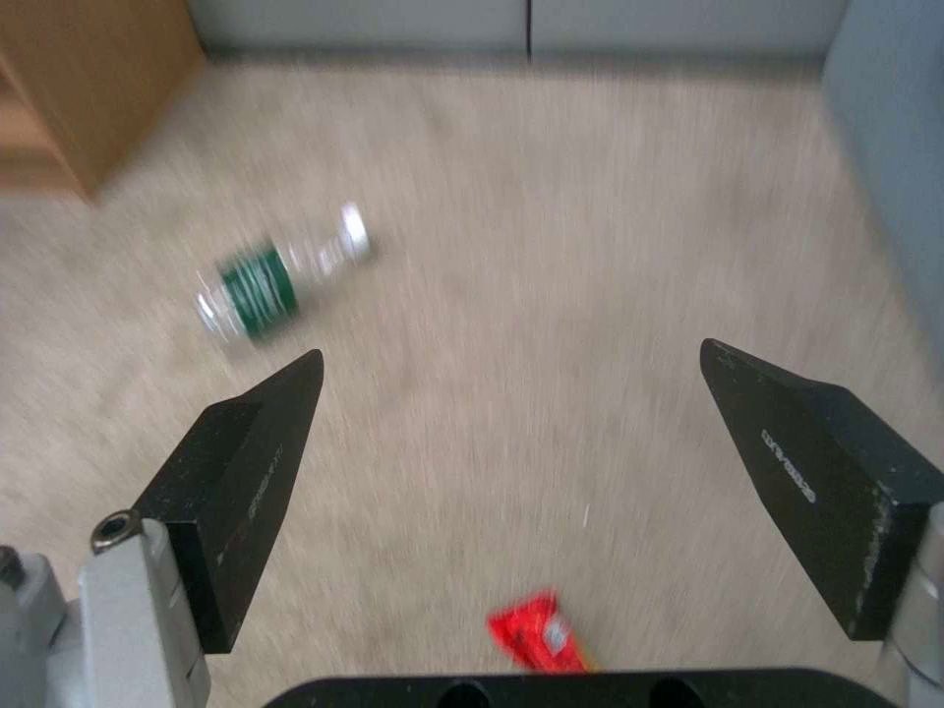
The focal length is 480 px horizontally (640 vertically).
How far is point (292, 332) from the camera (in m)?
0.485
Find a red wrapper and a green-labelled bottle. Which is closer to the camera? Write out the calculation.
Red wrapper: at (537, 635), depth: about 32.4 cm
Green-labelled bottle: at (265, 290), depth: about 45.7 cm
Comparison: 32.4 < 45.7
Closer: red wrapper
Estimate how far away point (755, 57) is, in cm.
66.5
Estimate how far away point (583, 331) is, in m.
0.465
